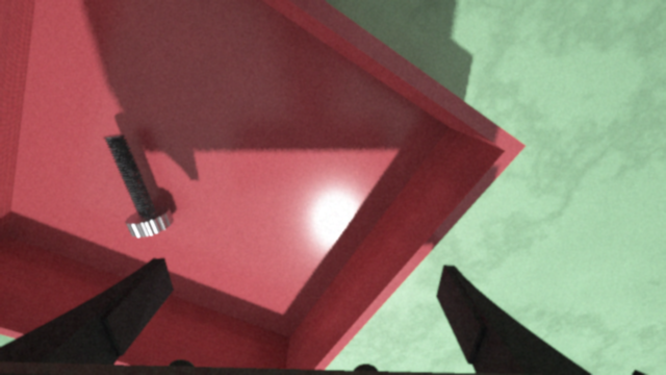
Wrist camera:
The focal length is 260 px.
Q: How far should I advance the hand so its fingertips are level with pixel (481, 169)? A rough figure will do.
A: 1 centimetre
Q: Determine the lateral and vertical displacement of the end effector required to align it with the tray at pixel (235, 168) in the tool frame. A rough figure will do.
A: 4 centimetres left / 3 centimetres up
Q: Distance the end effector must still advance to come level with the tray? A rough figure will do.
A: 5 centimetres
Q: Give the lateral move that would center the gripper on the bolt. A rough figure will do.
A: 8 centimetres left
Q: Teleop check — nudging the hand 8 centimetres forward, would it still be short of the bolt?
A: nope
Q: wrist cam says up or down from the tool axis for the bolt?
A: up
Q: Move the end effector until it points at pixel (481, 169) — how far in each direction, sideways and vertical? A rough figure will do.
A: 7 centimetres right / 4 centimetres up
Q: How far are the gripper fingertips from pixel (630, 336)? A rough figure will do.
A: 27 centimetres
